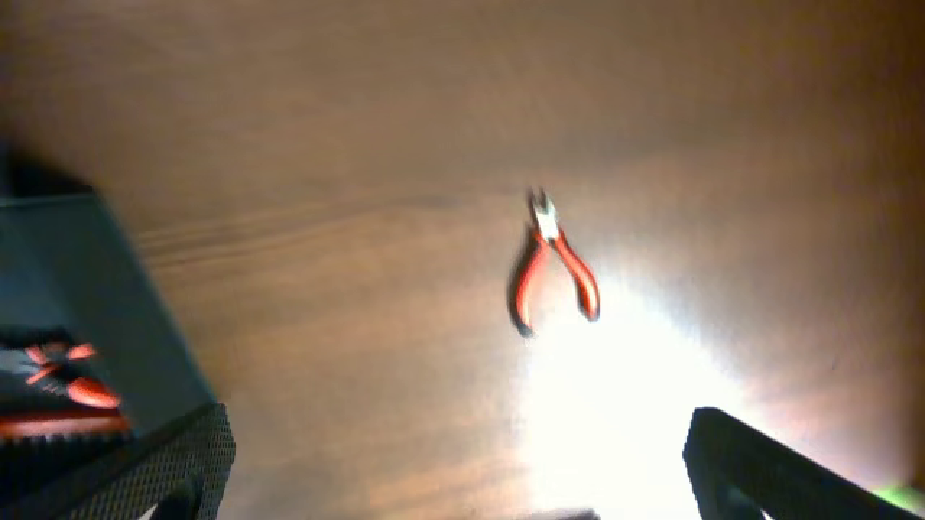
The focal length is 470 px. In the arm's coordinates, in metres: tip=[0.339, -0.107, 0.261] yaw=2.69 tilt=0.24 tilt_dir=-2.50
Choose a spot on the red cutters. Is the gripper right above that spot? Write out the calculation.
Red cutters: at (547, 226)
Going straight down, the gripper lands at: (420, 227)
Error right in the image ≈ 0.099 m
Error up in the image ≈ 0.000 m
Image right, in the arm's axes = (cos(yaw), sin(yaw)) = (cos(2.69), sin(2.69)) = (-0.900, 0.436)
Image up, in the arm's axes = (-sin(yaw), cos(yaw)) = (-0.436, -0.900)
Move = error right * image right + error up * image up = 0.099 * (-0.900, 0.436) + 0.000 * (-0.436, -0.900) = (-0.089, 0.043) m
New position = tip + move = (0.339, -0.107) + (-0.089, 0.043) = (0.250, -0.064) m
Distance to move = sqrt((-0.089)^2 + 0.043^2) = 0.099 m
Lined up (within 0.02 m)? 0.099 >= 0.02, so no
